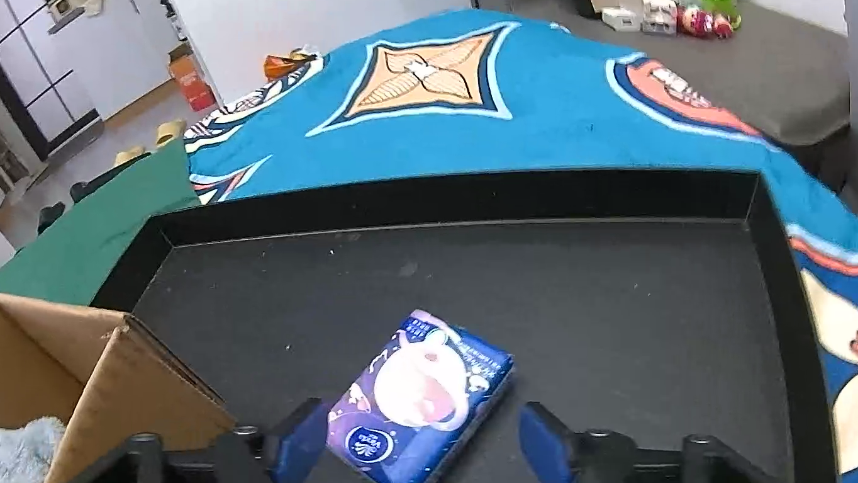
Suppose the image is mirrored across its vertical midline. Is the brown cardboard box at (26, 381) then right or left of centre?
right
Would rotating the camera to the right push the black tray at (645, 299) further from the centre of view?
no
